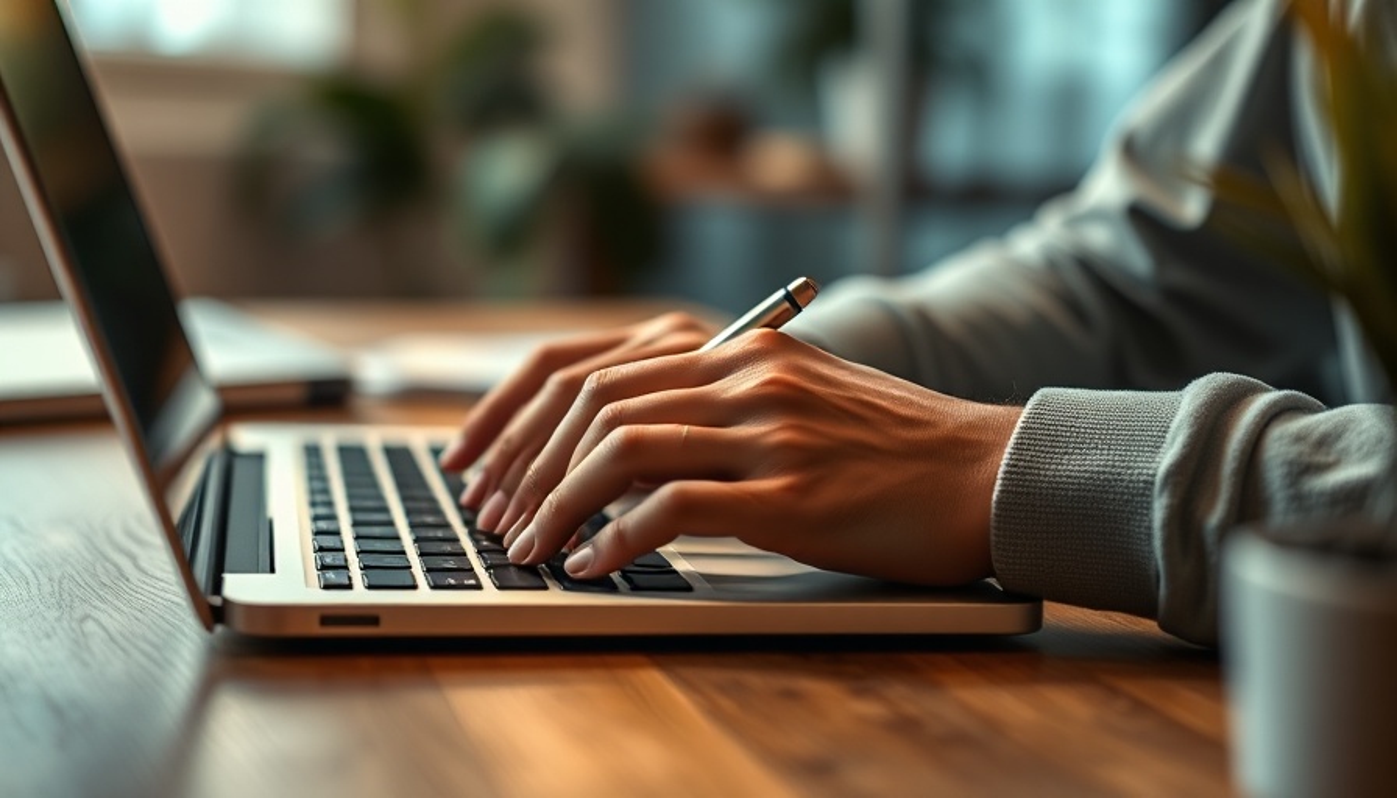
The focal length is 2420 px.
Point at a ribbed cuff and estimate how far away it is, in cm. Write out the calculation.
Position in the image: (1082, 499)
Edges: (1067, 602), (1098, 391)
Size in pixels = √((1098 - 1067)² + (602 - 391)²) = 213 px
Real size ≈ 7.6 cm
Depth = focal length × real size / size in pixels = 2420 × 7.6 / 213 = 86.3 cm
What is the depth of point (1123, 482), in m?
0.858
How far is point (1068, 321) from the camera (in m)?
1.300
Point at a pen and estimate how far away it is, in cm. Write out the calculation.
Position in the image: (771, 310)
Edges: (699, 349), (817, 286)
Size in pixels = √((817 - 699)² + (349 - 286)²) = 134 px
Real size ≈ 5.4 cm
Depth = focal length × real size / size in pixels = 2420 × 5.4 / 134 = 97.5 cm
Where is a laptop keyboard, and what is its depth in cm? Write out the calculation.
Position in the image: (432, 535)
Edges: (307, 501), (688, 591)
Size in pixels = √((688 - 307)² + (591 - 501)²) = 391 px
Real size ≈ 14.9 cm
Depth = focal length × real size / size in pixels = 2420 × 14.9 / 391 = 92.2 cm
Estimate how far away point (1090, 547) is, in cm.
86.5
